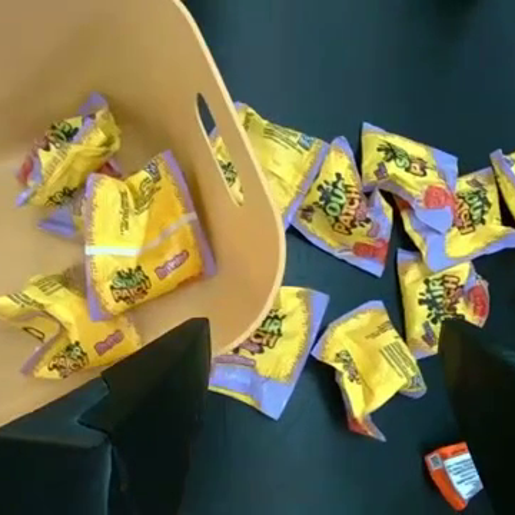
> How far off is the yellow bin located at (245, 186) from the fingertips in each gripper direction?
A: left: 2.6cm, up: 1.3cm, forward: 11.1cm
B: right: 2.6cm, up: 1.3cm, forward: 11.1cm
A: left: 2.6cm, up: 1.3cm, forward: 11.1cm
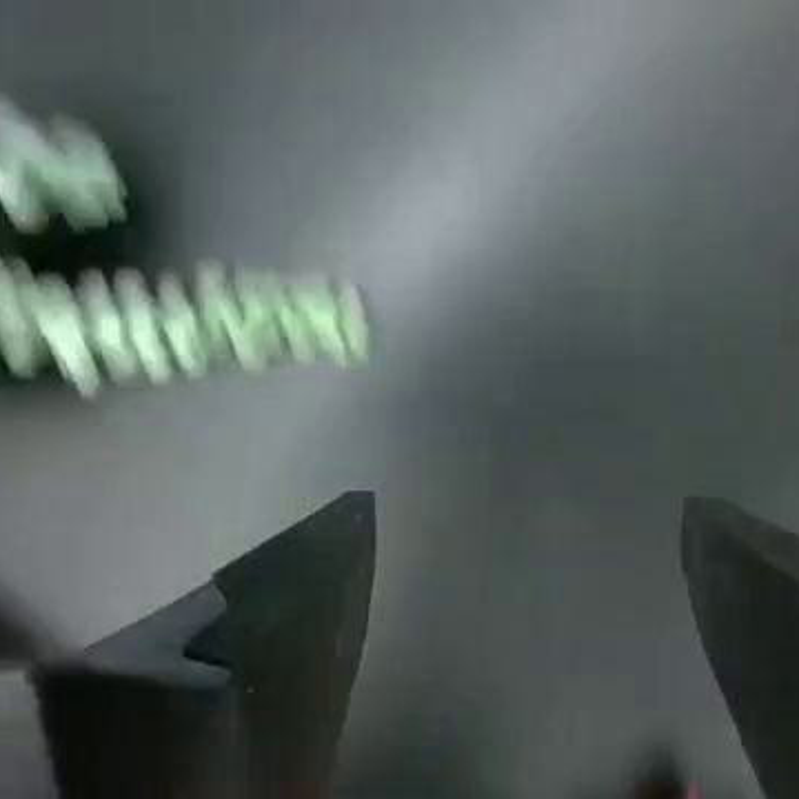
> How far off is the blurred green sprig located at (81, 311) from the fingertips in each gripper direction?
A: right: 12.0cm, up: 1.1cm, forward: 10.4cm
B: left: 12.0cm, up: 1.1cm, forward: 10.4cm
B: left: 12.0cm, up: 1.1cm, forward: 10.4cm
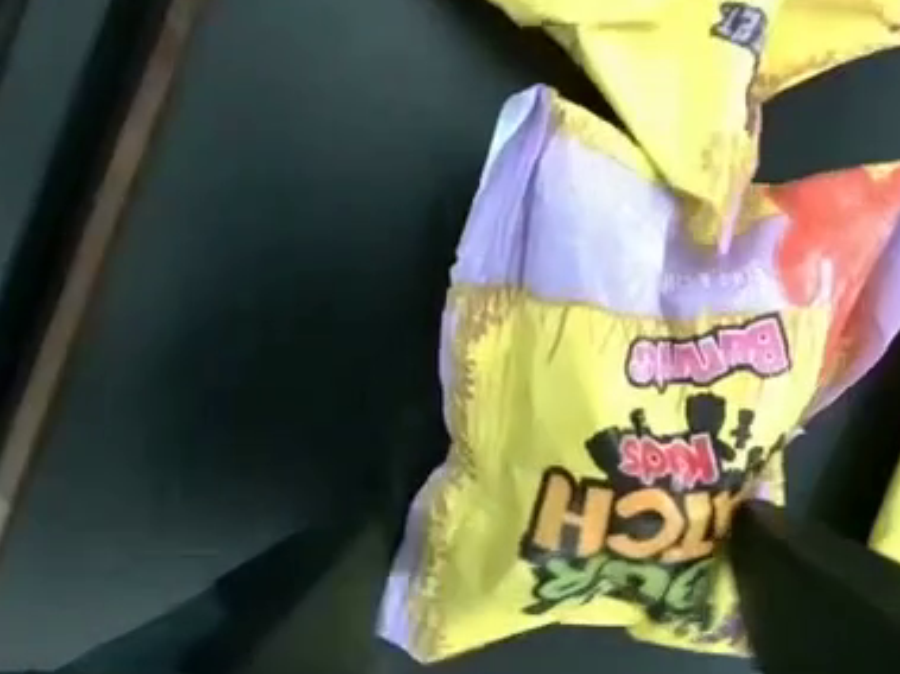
> How far off is the yellow candy located at (639, 433) from the fingertips in each gripper direction?
right: 0.8cm, up: 2.0cm, back: 1.0cm
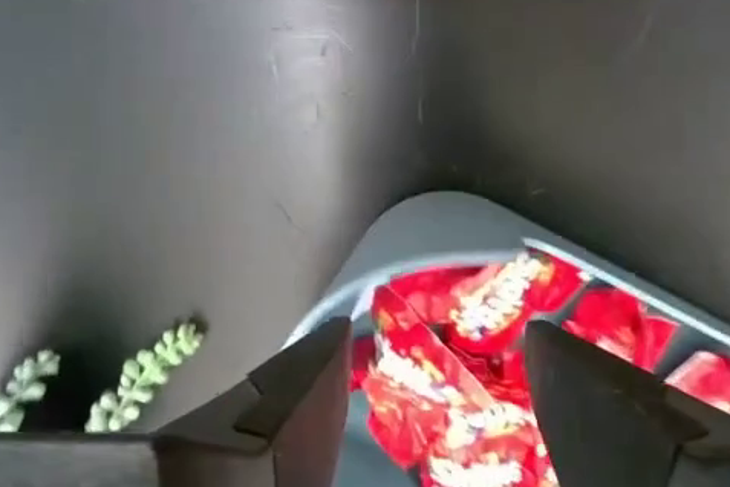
> How far off is the plant sprig located at (143, 372) from the fingertips in each gripper direction?
A: right: 15.6cm, down: 10.3cm, forward: 14.7cm
B: left: 15.6cm, up: 10.3cm, forward: 14.7cm
C: left: 15.6cm, down: 10.3cm, forward: 14.7cm
D: right: 15.6cm, up: 10.3cm, forward: 14.7cm
C: left: 15.6cm, down: 10.3cm, forward: 14.7cm
